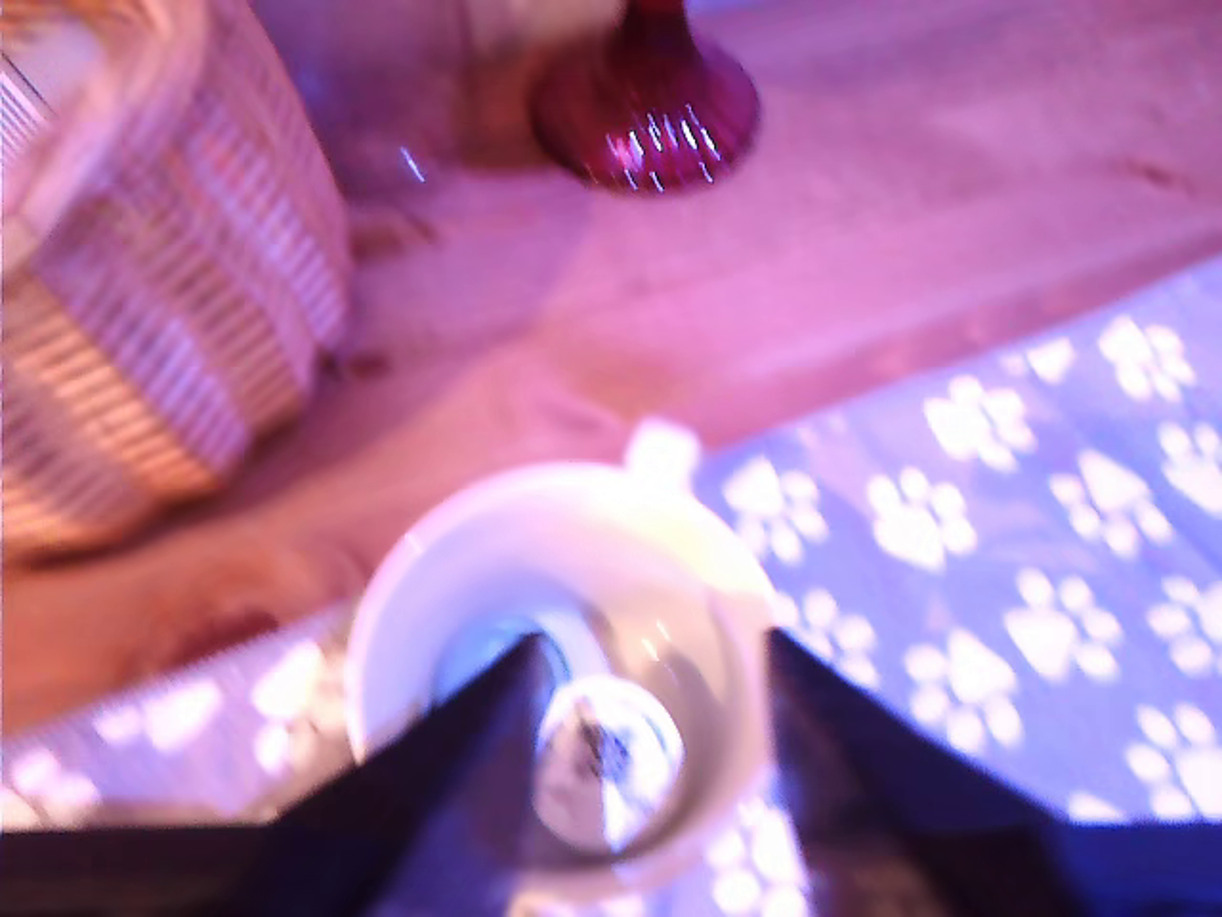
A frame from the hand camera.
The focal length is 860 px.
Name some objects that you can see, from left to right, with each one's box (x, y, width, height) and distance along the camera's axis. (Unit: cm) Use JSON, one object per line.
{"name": "wicker basket", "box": [2, 0, 349, 560], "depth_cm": 18.8}
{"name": "white mug", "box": [346, 422, 429, 484], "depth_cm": 19.7}
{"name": "red glass vase", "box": [531, 0, 229, 193], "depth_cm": 32.1}
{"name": "blue paw print cloth", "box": [695, 260, 527, 563], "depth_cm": 26.0}

